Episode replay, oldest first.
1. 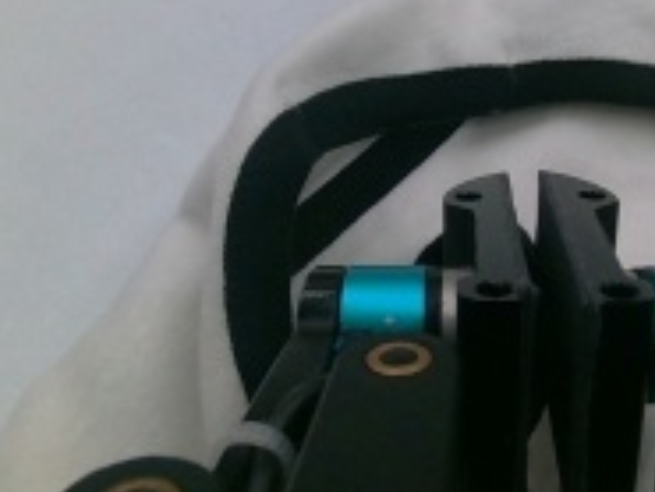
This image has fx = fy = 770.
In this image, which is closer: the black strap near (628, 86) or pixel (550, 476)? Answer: pixel (550, 476)
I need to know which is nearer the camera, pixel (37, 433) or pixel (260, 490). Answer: pixel (260, 490)
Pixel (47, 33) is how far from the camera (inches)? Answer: approx. 6.7 in
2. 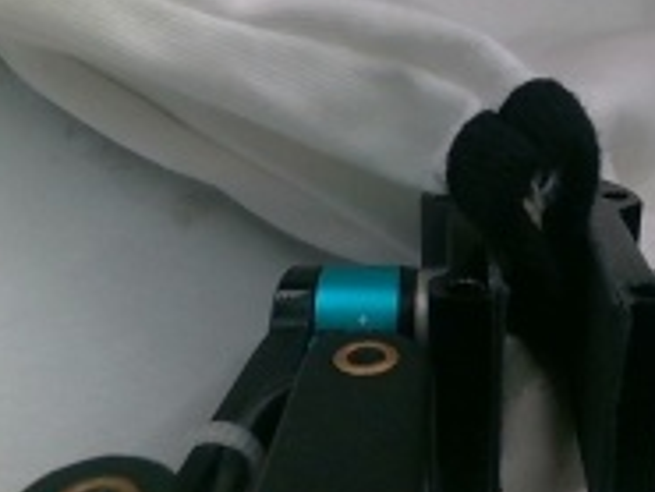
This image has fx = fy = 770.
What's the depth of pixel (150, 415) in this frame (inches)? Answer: approx. 4.5 in
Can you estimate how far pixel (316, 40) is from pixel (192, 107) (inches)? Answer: approx. 0.8 in
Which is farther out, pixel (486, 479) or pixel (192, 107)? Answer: pixel (192, 107)
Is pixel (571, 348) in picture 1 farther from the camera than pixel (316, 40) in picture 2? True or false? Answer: false
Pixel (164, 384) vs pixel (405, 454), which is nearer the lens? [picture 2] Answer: pixel (405, 454)
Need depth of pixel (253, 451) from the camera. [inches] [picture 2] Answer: approx. 2.8 in
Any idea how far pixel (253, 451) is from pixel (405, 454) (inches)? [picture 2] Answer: approx. 0.6 in
